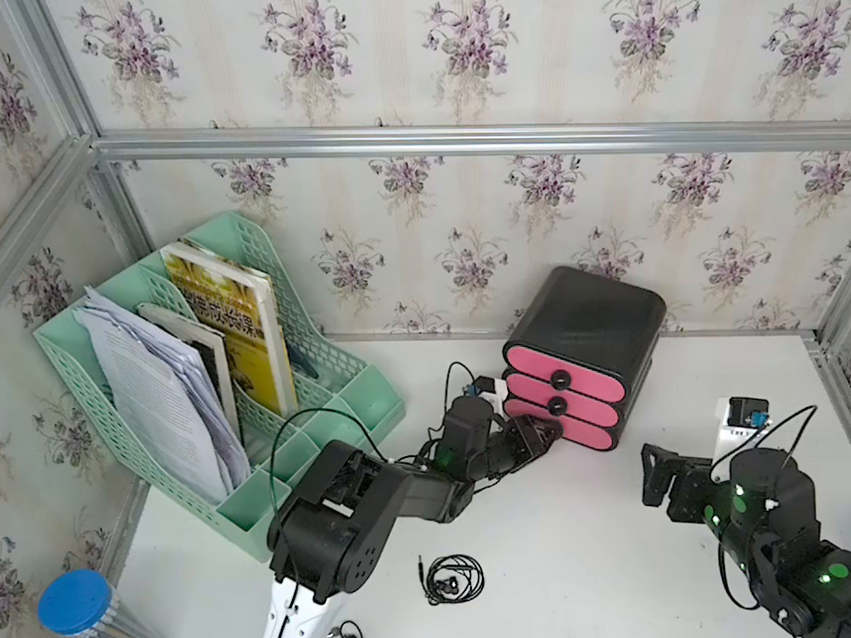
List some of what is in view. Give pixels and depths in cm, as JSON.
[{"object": "pink top drawer", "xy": [609, 385], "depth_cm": 94.5}, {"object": "yellow book", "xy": [240, 303], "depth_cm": 94.0}, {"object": "black earphones", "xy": [347, 634], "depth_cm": 87.9}, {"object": "dark thin book", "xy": [210, 344], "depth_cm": 92.9}, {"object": "black drawer cabinet shell", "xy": [607, 328], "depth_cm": 101.6}, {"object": "white paper stack", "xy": [174, 415], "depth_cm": 87.4}]
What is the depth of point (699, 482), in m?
0.701
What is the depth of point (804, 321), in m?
1.269
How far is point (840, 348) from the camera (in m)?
1.258
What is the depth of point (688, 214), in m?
1.100
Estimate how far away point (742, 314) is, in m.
1.249
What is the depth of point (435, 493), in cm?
79.8
